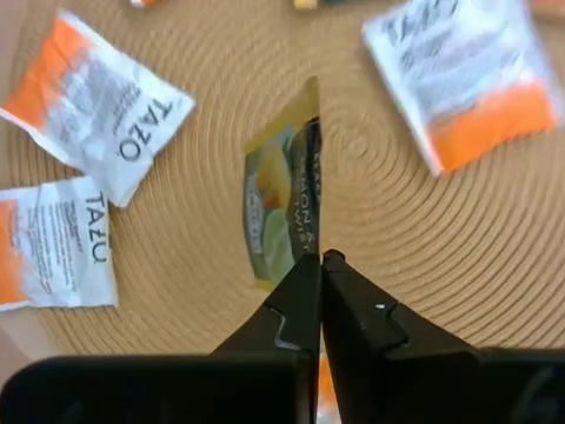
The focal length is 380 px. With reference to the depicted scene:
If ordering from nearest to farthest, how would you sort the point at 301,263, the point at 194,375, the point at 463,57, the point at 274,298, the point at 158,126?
the point at 194,375 < the point at 274,298 < the point at 301,263 < the point at 463,57 < the point at 158,126

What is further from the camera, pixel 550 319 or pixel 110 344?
pixel 110 344

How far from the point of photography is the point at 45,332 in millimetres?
205

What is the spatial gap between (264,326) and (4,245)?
197mm

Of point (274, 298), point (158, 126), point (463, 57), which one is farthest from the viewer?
point (158, 126)

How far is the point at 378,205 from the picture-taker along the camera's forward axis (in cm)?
18.2

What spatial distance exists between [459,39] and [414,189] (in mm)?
70

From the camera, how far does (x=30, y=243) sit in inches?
7.86

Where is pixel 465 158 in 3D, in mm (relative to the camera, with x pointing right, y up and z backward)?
(84, 25, -173)

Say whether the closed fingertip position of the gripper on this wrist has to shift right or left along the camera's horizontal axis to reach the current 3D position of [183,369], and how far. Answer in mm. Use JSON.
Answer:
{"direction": "left", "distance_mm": 22}

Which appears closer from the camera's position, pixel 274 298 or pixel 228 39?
pixel 274 298

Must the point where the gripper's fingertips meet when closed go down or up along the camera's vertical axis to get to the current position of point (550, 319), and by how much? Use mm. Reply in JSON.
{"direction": "down", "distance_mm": 33}

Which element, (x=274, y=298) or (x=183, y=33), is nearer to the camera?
(x=274, y=298)

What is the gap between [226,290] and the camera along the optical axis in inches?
7.58

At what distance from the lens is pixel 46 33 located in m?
0.198

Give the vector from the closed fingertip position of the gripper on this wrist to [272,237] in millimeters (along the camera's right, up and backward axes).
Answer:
(-16, 9, -32)

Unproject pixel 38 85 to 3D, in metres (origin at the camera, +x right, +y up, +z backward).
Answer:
(-0.124, 0.064, -0.196)

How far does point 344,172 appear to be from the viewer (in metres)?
0.183

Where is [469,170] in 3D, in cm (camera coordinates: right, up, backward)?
(8.7, 2.0, -17.7)

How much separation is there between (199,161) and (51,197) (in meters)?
0.079

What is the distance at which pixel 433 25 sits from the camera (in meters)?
0.172

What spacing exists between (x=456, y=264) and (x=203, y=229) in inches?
4.87

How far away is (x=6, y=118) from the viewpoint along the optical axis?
0.660 ft

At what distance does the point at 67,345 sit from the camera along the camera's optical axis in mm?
204

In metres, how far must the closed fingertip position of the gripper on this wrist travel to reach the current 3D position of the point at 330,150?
0.089

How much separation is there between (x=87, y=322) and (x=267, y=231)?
4.88 inches

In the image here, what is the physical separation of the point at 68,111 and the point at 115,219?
59 mm
